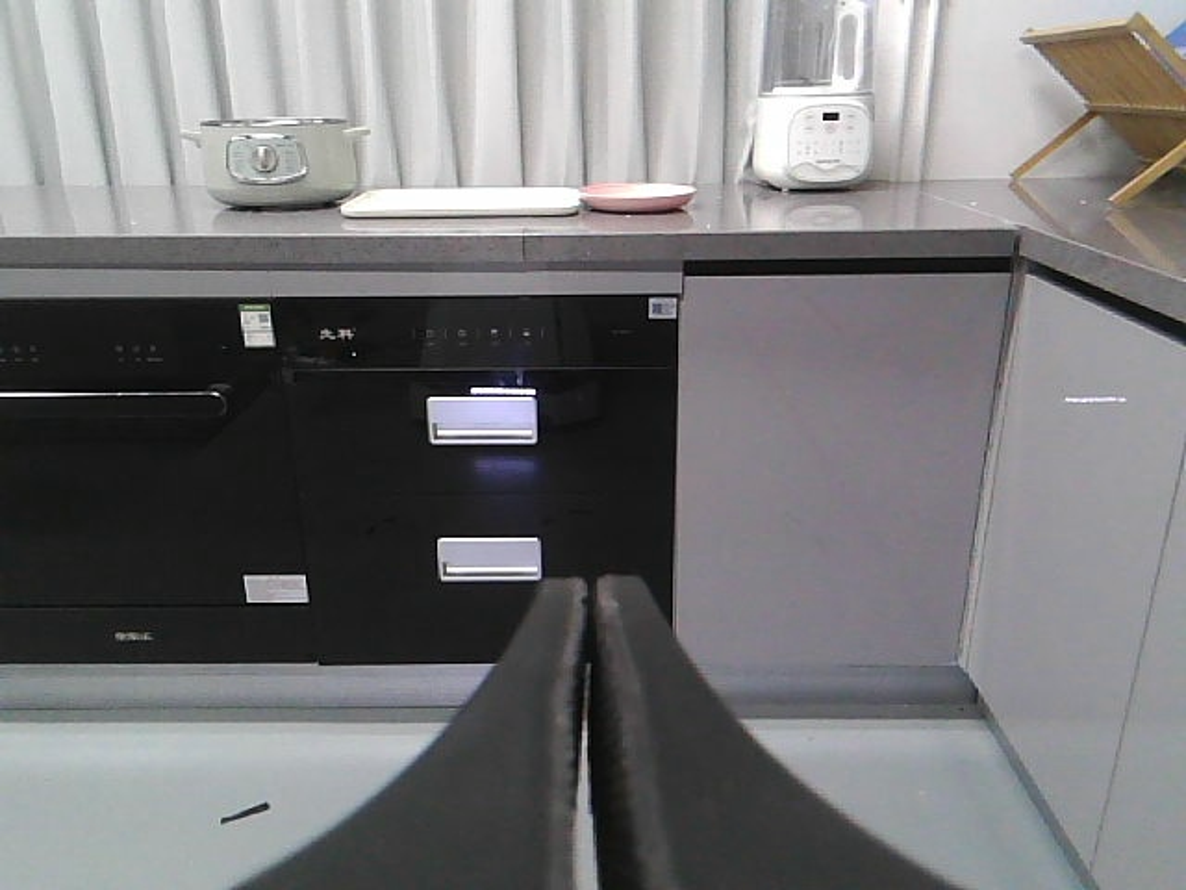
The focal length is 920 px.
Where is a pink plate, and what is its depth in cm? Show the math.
Position in the image: (606, 195)
Endpoints: (580, 198), (690, 198)
Size in the image = 690 - 580 = 110 px
Real size ≈ 17.4 cm
Distance = focal length · real size / size in the image = 920 · 17.4 / 110 = 145.5 cm
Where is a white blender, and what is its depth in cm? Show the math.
Position in the image: (812, 121)
Endpoints: (763, 93), (872, 95)
Size in the image = √((872 - 763)² + (95 - 93)²) = 109 px
Real size ≈ 19.1 cm
Distance = focal length · real size / size in the image = 920 · 19.1 / 109 = 161.2 cm
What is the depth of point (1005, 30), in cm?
176.3
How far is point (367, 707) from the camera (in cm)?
158.5
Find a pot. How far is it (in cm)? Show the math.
Position in the image: (262, 162)
Endpoints: (275, 119), (275, 204)
Size in the image = 204 - 119 = 85 px
Real size ≈ 13.2 cm
Distance = focal length · real size / size in the image = 920 · 13.2 / 85 = 142.9 cm
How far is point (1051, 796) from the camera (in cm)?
121.2
